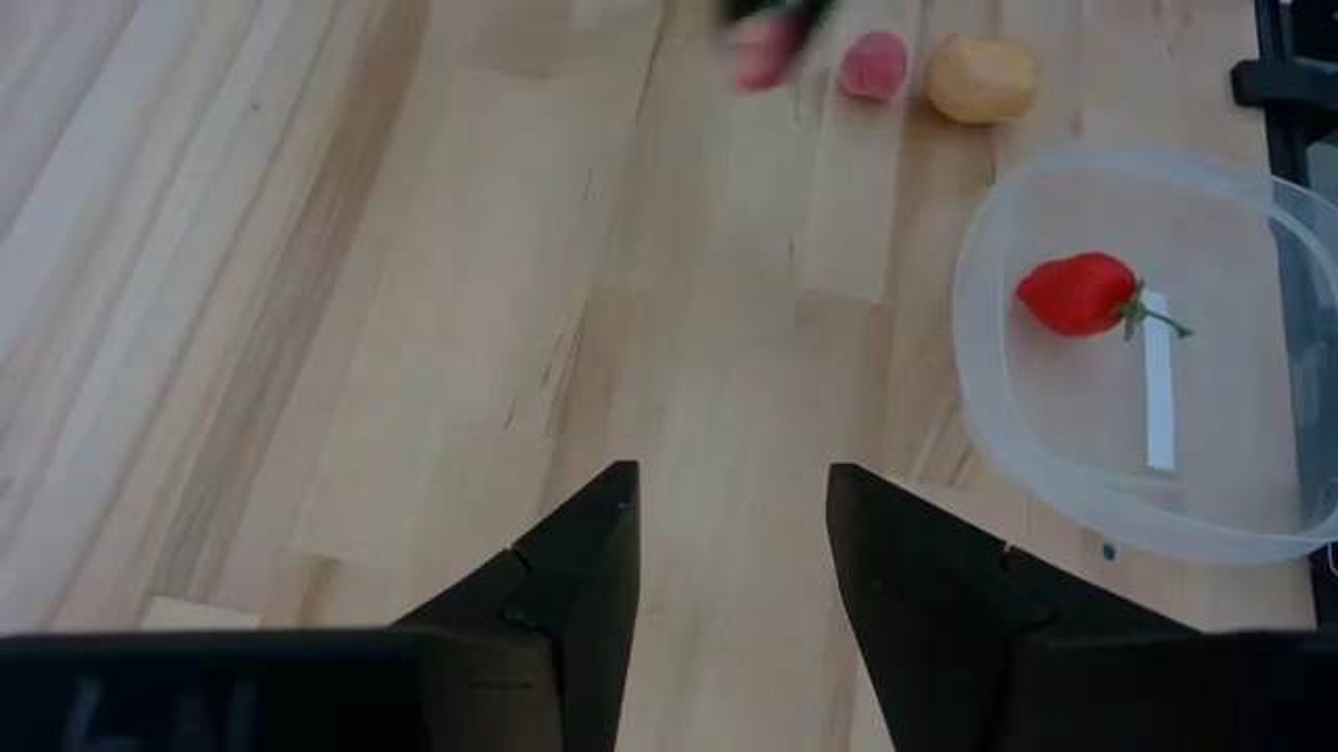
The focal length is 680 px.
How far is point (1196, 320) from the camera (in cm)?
33.2
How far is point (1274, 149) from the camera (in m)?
0.374
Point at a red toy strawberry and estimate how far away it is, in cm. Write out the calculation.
Position in the image: (1079, 291)
Edge pixels: (1103, 253), (1103, 331)
Apparent size = 331 - 253 = 78 px
Real size ≈ 3.3 cm
Distance from the camera = focal length · real size / apparent size = 680 · 3.3 / 78 = 28.8 cm
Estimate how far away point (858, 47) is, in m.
0.348
